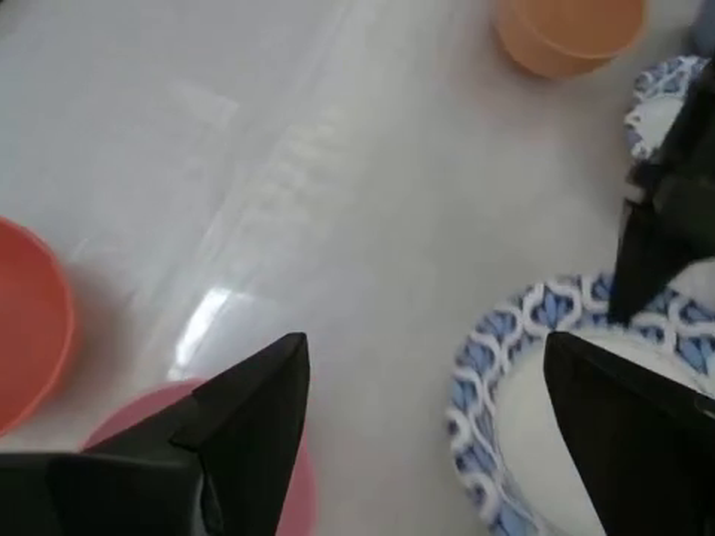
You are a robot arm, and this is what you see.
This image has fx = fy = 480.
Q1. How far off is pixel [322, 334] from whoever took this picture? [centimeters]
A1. approx. 40.0 centimeters

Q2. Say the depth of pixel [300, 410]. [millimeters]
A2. approx. 99 millimeters

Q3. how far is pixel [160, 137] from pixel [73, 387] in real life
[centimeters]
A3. approx. 21.1 centimeters

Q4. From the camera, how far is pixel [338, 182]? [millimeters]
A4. approx. 439 millimeters

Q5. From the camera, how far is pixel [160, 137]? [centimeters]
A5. approx. 41.9 centimeters

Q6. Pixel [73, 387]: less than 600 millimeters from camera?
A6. yes

